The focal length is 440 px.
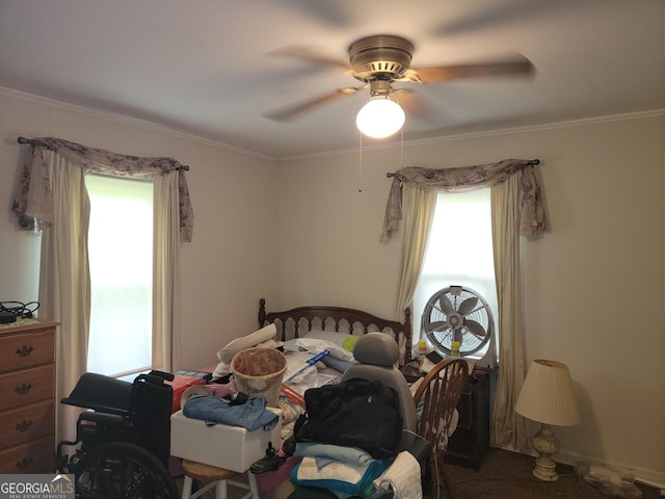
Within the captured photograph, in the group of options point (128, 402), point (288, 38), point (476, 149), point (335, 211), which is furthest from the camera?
point (335, 211)

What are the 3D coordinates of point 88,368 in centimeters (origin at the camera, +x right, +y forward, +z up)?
(-168, 302, -82)

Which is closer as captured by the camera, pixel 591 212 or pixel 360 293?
pixel 591 212

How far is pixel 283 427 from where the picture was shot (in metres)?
2.30

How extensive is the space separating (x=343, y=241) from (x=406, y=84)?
205 centimetres

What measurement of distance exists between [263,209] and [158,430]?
8.86 feet

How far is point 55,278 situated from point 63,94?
3.70 ft

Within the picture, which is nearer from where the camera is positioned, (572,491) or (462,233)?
(572,491)

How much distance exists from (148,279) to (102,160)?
94cm

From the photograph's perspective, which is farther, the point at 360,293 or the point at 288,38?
the point at 360,293

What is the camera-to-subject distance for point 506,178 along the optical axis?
11.1ft

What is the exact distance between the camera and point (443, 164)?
374 cm

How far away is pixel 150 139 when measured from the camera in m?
3.37

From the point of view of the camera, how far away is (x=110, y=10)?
169 centimetres

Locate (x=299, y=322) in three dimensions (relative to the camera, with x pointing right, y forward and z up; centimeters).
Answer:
(-33, 447, -75)

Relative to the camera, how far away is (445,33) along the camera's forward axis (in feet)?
6.10

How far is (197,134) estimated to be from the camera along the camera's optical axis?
12.1ft

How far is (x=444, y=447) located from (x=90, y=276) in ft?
8.17

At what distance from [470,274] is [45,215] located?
3.09 metres

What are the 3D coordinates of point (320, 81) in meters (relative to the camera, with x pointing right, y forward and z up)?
(-0.07, 2.40, 0.92)

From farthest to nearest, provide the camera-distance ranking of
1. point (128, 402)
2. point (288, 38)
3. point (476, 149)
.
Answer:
point (476, 149) > point (128, 402) > point (288, 38)

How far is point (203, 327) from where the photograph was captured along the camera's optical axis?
151 inches

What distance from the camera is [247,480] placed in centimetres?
225
